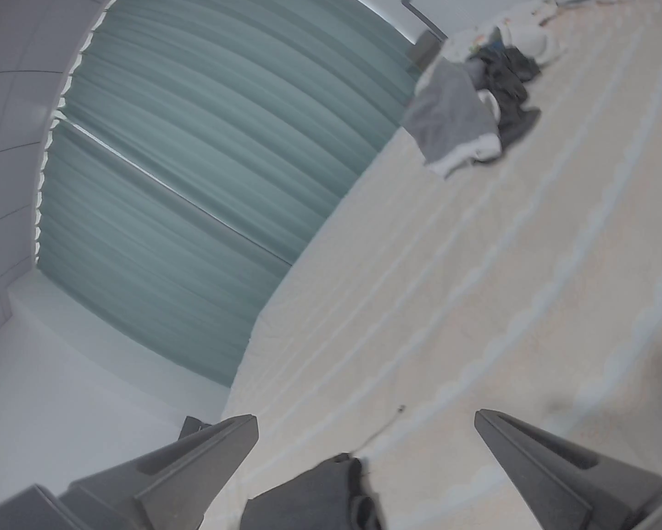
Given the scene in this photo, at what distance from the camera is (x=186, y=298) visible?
186.0cm

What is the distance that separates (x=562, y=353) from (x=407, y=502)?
0.165 m

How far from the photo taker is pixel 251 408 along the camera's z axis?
595 millimetres

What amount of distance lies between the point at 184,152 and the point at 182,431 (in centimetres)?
224.0

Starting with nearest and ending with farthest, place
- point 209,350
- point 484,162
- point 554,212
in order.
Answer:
point 554,212
point 484,162
point 209,350

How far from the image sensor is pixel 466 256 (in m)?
0.240

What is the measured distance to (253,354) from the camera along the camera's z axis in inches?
39.25

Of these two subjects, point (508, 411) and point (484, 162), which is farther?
point (484, 162)

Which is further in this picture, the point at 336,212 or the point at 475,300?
the point at 336,212

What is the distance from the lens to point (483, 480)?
97 mm

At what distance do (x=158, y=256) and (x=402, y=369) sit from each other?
2081 mm

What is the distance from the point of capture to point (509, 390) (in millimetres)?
124

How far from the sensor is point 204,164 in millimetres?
1472

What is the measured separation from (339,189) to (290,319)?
1.085 m

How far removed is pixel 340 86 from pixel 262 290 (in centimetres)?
152.5

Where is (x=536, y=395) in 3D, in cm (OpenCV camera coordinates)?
(13.2, 8.1, 10.5)

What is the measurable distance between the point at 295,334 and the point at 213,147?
142.4 centimetres

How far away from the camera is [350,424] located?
24.2 centimetres

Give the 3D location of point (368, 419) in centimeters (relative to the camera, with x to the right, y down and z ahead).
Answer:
(3.8, 16.6, 22.3)

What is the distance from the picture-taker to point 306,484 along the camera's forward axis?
215mm

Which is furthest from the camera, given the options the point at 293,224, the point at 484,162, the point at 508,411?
the point at 293,224

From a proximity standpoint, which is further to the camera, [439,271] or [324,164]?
[324,164]

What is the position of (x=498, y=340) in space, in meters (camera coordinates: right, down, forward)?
(0.133, 0.057, 0.155)
